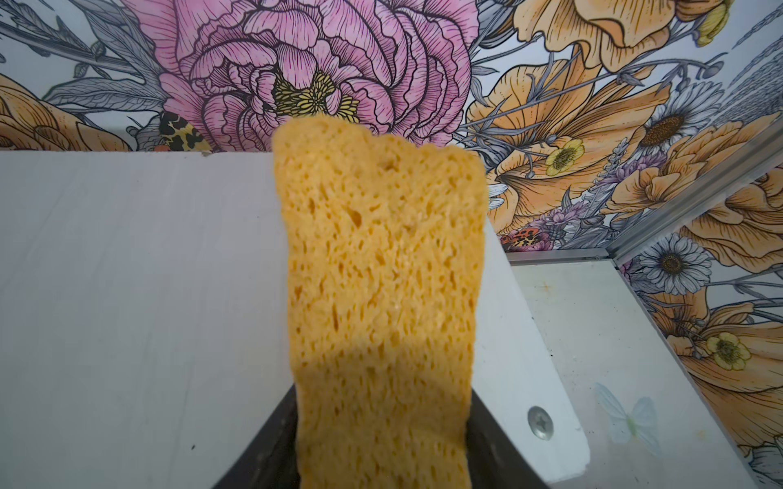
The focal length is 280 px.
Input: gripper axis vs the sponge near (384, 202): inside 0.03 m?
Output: No
